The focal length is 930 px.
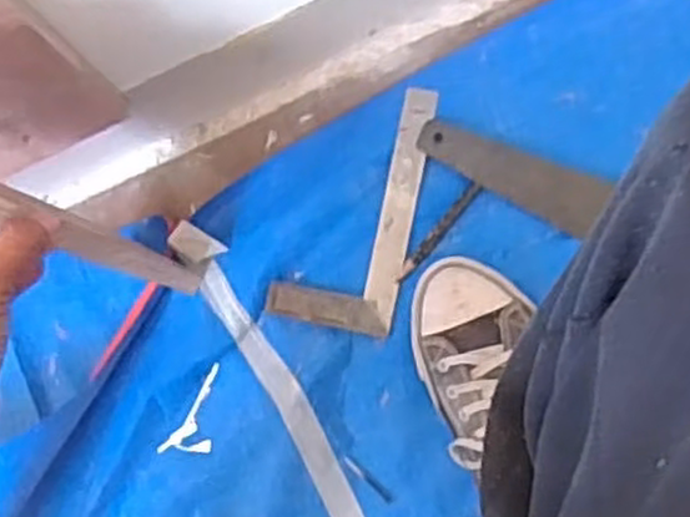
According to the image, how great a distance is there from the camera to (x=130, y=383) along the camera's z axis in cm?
75.0

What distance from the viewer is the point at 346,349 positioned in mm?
744

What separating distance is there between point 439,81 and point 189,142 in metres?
0.21

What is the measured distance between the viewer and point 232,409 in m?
0.74

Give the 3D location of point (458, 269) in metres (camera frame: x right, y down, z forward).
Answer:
(0.086, 0.010, 0.705)

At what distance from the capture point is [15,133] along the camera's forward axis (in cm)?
65.5

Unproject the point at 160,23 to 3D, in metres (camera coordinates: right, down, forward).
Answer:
(-0.127, -0.159, 0.666)

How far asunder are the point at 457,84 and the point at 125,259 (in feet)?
0.99

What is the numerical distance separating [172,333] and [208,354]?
3.4 cm

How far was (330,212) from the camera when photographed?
2.492 feet

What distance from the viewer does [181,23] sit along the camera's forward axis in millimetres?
673

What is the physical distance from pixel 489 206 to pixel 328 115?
0.15 meters

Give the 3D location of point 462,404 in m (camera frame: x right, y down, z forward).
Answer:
(0.086, 0.108, 0.676)

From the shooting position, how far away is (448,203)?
29.46 inches

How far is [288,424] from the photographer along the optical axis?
724 mm

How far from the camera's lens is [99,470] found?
74.4 centimetres
